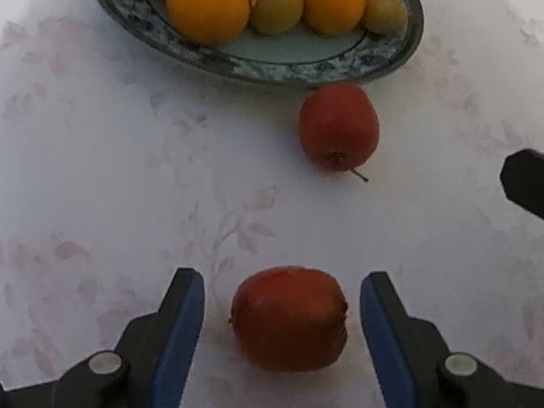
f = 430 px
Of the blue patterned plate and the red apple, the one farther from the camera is the blue patterned plate.
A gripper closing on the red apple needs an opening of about 3.2cm.
